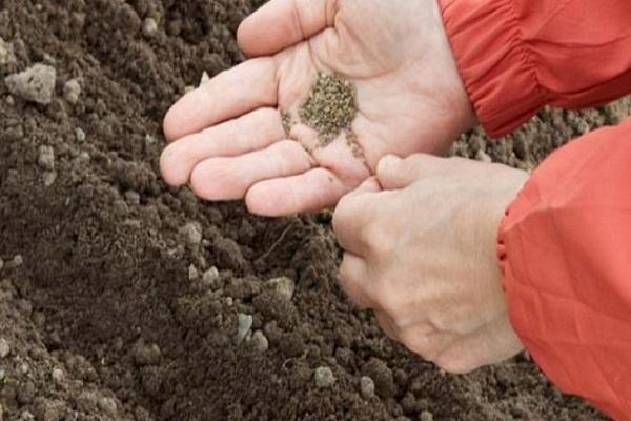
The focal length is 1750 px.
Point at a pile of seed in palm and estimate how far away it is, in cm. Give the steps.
Position in the image: (329, 107)
Edge pixels: (322, 145), (334, 75)
Size in pixels = √((334 − 322)² + (145 − 75)²) = 71 px
True size ≈ 4.2 cm
Depth = focal length × true size ÷ size in pixels = 1750 × 4.2 ÷ 71 = 103.5 cm
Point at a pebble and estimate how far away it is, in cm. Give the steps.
Position in the image: (34, 83)
Edge pixels: (6, 85), (55, 82)
Size in pixels = √((55 − 6)² + (85 − 82)²) = 49 px
True size ≈ 2.9 cm
Depth = focal length × true size ÷ size in pixels = 1750 × 2.9 ÷ 49 = 103.6 cm
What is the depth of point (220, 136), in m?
1.003
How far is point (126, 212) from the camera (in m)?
1.031
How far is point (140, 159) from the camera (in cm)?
106.1
